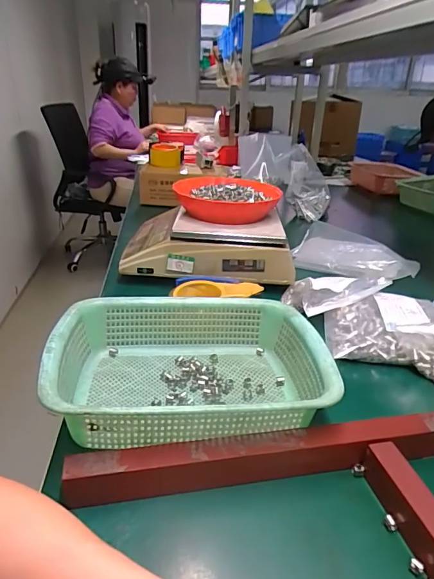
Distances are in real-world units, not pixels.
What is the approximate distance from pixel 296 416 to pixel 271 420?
0.087ft

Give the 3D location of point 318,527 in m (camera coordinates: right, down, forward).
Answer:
(0.088, 0.207, 0.358)

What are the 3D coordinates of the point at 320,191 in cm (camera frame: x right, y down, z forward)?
(32.2, -30.6, 129.0)

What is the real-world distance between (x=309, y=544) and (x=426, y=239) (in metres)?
1.509

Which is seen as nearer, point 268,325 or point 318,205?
point 268,325

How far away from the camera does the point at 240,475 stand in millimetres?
388

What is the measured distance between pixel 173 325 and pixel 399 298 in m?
0.369

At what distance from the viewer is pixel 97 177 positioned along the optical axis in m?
2.432

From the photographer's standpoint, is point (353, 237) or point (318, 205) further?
point (318, 205)

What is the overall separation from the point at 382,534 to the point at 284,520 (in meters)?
0.085

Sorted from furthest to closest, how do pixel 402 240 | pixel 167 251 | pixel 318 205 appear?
pixel 402 240, pixel 318 205, pixel 167 251

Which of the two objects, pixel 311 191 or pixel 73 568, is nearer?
pixel 73 568

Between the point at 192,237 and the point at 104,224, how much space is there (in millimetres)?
2210

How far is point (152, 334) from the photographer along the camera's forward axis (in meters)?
0.563

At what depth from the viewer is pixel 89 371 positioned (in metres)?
0.509

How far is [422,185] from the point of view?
1.432 meters

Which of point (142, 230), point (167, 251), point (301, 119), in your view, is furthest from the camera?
point (301, 119)

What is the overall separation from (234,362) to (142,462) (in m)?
0.220

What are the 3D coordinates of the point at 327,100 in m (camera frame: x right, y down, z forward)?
(0.604, -1.036, 2.261)

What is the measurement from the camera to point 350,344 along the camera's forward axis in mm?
586

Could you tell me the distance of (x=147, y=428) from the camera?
0.381m

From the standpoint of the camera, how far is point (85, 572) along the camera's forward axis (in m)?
0.259

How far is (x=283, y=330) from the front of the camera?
55.4 centimetres
